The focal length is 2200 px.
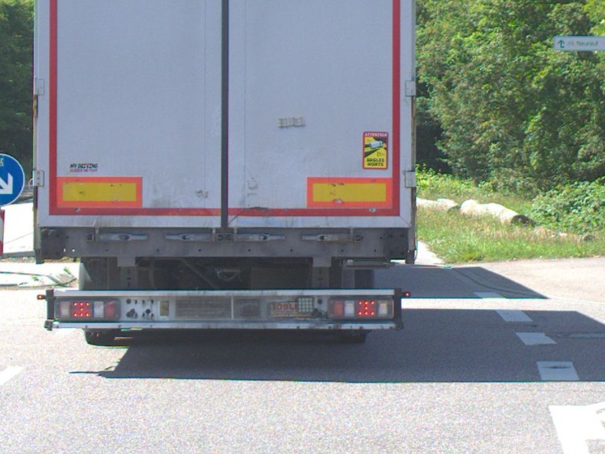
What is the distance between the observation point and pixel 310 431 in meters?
11.9

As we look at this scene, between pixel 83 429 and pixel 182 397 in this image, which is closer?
pixel 83 429

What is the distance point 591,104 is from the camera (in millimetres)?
59684

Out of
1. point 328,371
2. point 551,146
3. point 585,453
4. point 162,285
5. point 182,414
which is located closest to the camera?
point 585,453

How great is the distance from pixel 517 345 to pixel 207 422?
19.1 ft

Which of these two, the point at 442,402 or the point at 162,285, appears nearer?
the point at 442,402

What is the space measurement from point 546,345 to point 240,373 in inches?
142

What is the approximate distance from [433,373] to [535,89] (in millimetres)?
47143

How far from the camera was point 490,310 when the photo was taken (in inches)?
866

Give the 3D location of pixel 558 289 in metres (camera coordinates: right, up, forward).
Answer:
(2.89, -0.70, 24.99)

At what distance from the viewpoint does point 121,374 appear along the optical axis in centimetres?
1497

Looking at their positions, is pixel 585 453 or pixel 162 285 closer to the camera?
pixel 585 453

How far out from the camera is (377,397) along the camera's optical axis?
13685 mm

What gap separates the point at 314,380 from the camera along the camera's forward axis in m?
14.5

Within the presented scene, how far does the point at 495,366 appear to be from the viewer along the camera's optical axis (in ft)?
51.5

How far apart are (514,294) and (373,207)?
10210 mm

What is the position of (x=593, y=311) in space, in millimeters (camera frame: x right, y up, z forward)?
(2877, -827, 21884)

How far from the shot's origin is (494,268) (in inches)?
1160

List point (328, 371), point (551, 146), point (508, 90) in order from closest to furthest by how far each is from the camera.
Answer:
point (328, 371), point (551, 146), point (508, 90)

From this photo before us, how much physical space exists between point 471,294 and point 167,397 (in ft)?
35.5

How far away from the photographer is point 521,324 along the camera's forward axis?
66.3 feet

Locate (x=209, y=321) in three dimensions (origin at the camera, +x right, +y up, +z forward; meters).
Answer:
(-0.61, -0.62, 14.51)

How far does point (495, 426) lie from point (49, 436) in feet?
7.94
